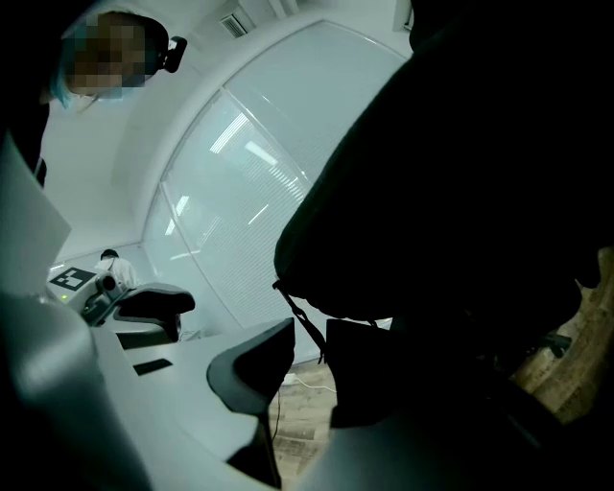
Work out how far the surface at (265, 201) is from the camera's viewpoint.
Maybe 936 mm.
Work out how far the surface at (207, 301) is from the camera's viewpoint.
Maybe 1300 mm.
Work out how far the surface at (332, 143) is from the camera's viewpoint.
Maybe 768 mm.
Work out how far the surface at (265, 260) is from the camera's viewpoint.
Maybe 1013 mm.
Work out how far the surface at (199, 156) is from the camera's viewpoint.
Maybe 1038 mm.
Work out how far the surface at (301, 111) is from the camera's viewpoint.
Maybe 767 mm.
